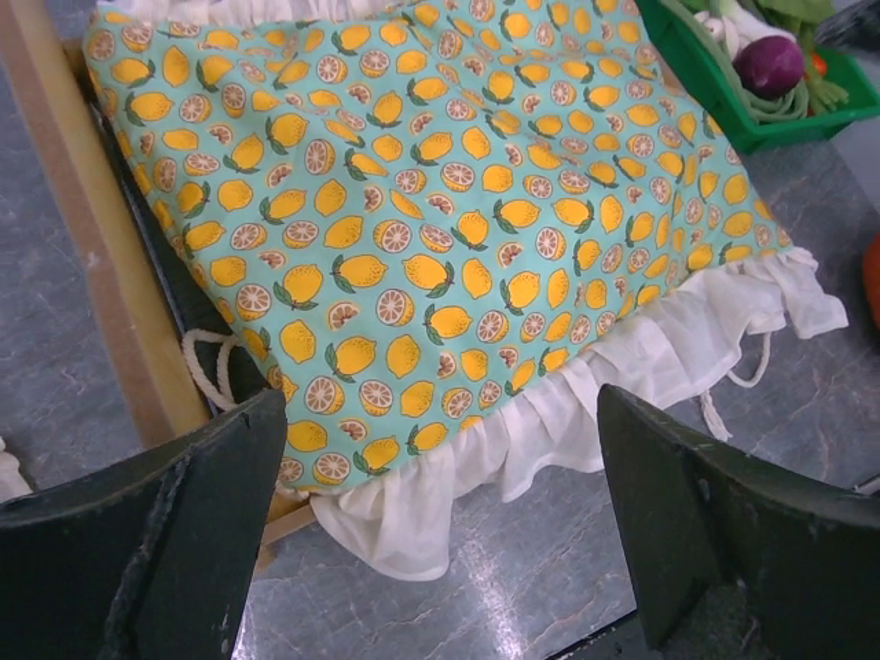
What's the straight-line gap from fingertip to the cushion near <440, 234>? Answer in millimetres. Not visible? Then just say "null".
around 177 millimeters
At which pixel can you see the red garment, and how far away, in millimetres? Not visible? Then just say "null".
null
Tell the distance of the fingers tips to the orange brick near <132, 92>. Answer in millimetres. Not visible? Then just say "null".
null
